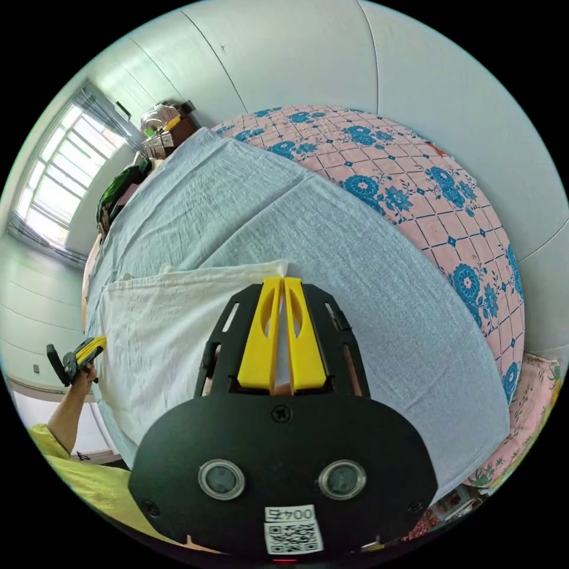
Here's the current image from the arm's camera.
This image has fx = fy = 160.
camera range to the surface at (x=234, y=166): 0.30m
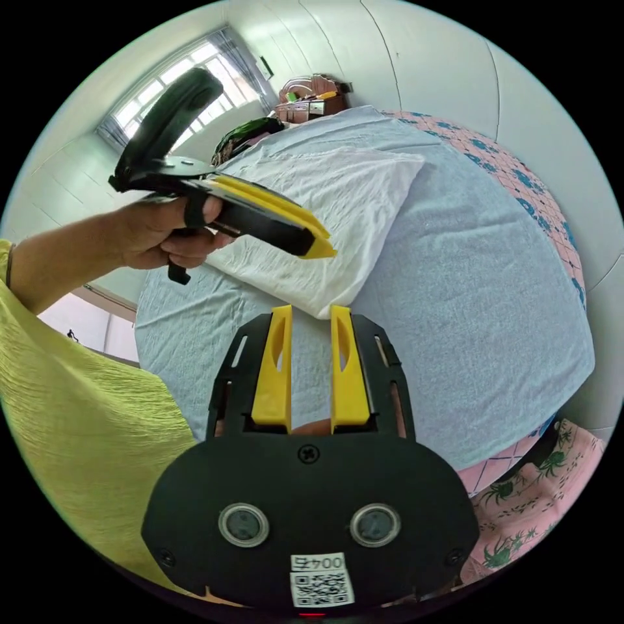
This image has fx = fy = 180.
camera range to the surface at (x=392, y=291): 0.22m
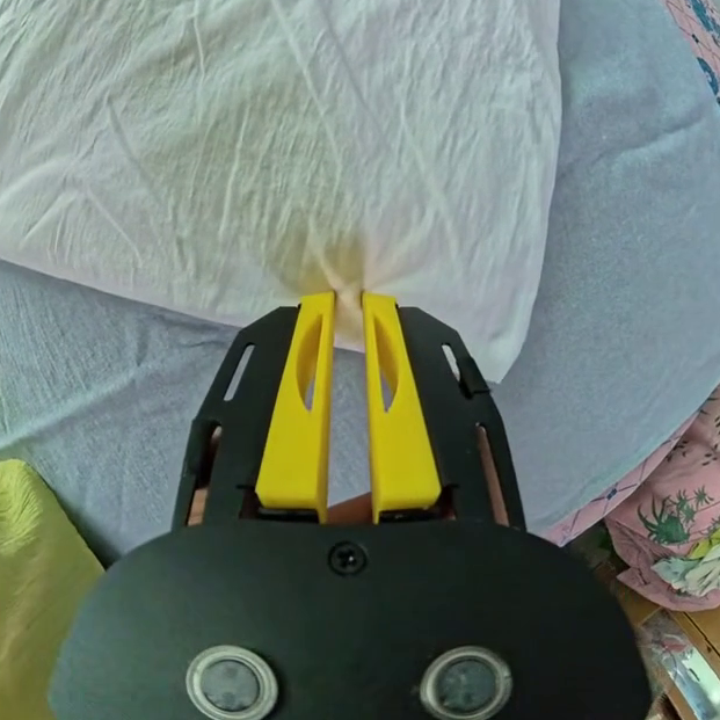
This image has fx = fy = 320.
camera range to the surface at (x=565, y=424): 0.25m
